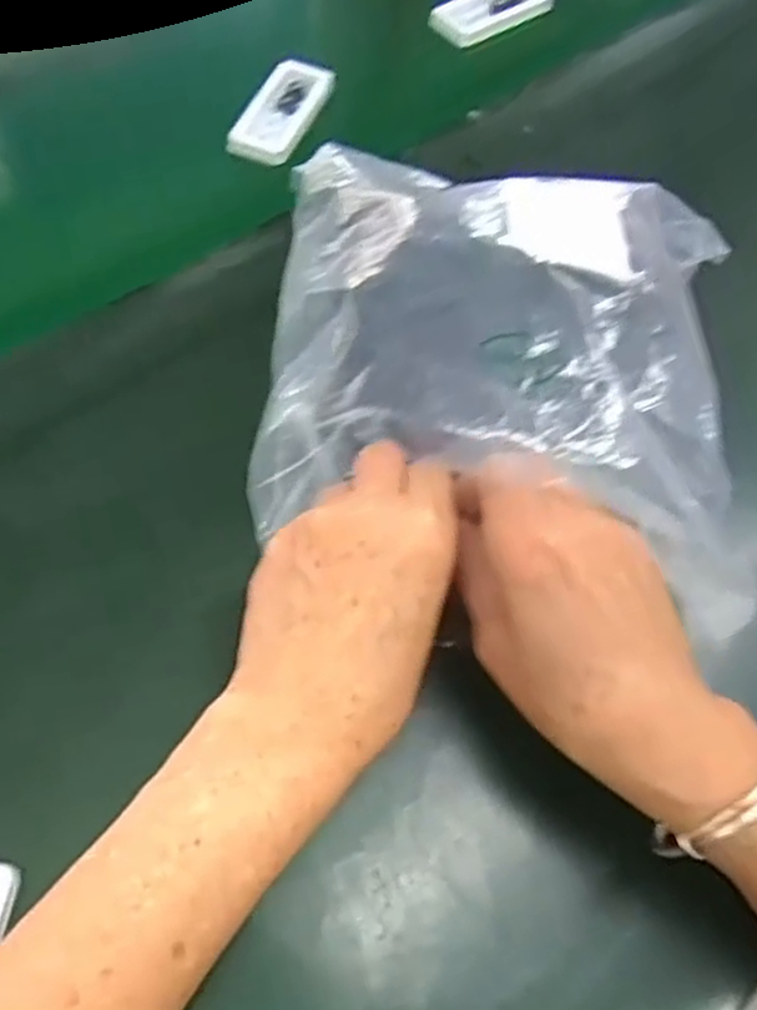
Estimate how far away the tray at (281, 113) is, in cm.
53.2
